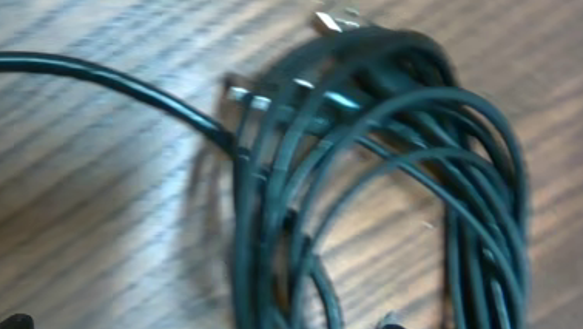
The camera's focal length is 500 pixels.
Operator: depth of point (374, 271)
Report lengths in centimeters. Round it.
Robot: 17 cm
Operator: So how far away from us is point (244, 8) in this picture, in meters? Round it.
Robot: 0.15 m
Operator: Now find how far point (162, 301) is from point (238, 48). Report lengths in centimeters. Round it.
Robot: 8 cm
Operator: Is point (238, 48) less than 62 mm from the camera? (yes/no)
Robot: no
